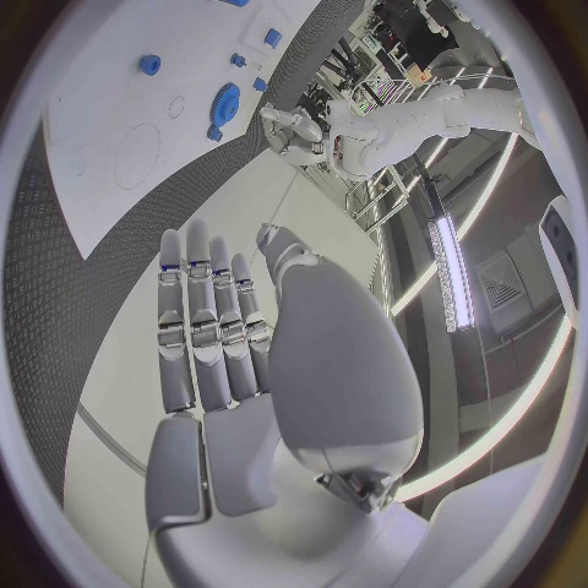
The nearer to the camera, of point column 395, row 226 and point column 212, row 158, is point column 212, row 158.
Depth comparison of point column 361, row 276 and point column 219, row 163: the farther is point column 361, row 276.
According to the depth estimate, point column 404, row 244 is 2.13 m from the camera.
